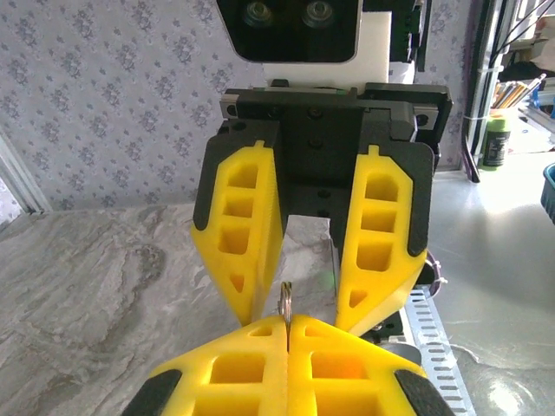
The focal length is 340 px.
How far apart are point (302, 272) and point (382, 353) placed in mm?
470

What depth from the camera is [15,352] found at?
471 millimetres

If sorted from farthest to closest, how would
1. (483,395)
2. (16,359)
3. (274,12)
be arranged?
1. (16,359)
2. (483,395)
3. (274,12)

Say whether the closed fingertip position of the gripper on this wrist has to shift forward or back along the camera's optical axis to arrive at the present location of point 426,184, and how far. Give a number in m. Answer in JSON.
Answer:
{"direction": "forward", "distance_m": 0.020}

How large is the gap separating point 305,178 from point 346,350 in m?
0.100

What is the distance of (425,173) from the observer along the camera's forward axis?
0.374 ft

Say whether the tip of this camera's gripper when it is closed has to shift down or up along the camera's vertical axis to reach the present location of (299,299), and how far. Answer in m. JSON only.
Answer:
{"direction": "down", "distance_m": 0.096}

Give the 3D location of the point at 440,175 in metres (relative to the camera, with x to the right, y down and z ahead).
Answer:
(0.332, -0.069, 0.709)

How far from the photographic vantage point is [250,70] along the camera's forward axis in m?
0.654

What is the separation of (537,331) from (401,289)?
0.420m

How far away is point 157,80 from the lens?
0.674 meters

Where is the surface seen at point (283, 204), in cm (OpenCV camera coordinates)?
(0.1, -0.2, 15.6)

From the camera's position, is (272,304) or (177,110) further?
(177,110)

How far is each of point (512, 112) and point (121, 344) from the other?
0.799 meters

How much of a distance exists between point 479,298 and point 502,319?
37mm

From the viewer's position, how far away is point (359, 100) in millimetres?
134

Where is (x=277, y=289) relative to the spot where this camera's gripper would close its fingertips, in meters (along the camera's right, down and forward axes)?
(-0.007, 0.085, 0.416)

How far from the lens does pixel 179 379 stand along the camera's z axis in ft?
0.201

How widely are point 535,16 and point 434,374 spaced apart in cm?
57.5

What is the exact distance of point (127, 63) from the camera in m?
0.659

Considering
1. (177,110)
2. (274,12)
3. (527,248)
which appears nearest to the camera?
(274,12)

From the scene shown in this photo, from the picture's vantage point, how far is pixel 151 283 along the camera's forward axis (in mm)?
550

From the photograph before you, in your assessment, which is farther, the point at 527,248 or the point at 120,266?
the point at 120,266

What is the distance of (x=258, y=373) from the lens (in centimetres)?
7.1

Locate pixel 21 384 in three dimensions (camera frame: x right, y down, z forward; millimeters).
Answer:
(-332, 224, 429)

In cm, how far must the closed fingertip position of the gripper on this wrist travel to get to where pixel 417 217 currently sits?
5.6

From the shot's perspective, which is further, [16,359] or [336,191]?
[16,359]
